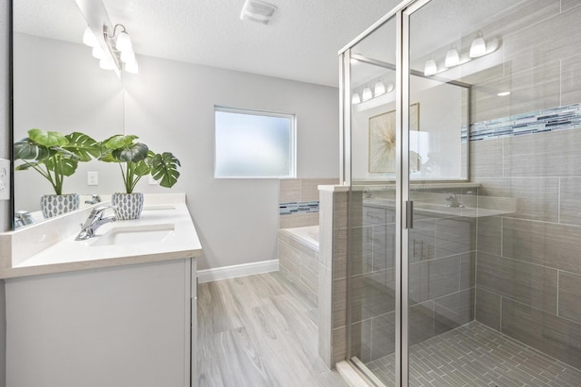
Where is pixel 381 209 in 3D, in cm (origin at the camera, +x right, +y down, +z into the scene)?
(50, 9, 139)

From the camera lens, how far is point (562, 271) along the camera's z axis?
1.24 metres

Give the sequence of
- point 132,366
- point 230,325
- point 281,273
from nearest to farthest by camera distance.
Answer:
point 132,366, point 230,325, point 281,273

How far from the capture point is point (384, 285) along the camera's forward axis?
1351mm

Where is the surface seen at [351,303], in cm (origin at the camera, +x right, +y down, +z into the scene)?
(36, 65, 150)

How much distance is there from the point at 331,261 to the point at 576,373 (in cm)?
122

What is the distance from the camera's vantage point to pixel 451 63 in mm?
1388

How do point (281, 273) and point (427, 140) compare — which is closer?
point (427, 140)

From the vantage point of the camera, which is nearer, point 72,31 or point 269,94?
point 72,31

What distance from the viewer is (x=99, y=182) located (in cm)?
168

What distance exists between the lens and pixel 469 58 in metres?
1.39

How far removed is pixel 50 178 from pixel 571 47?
240 centimetres

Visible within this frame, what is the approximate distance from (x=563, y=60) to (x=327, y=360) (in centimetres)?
195

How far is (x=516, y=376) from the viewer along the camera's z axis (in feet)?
4.02

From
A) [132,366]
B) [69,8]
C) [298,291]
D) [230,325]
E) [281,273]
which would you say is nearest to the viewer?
[132,366]

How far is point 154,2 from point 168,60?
83 centimetres

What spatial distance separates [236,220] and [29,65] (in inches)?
84.0

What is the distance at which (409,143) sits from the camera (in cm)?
122

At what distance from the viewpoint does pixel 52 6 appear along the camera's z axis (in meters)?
1.11

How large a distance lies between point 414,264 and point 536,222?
66 centimetres

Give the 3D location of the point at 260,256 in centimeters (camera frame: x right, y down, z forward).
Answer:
(-36, 74, 298)

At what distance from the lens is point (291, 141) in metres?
3.20
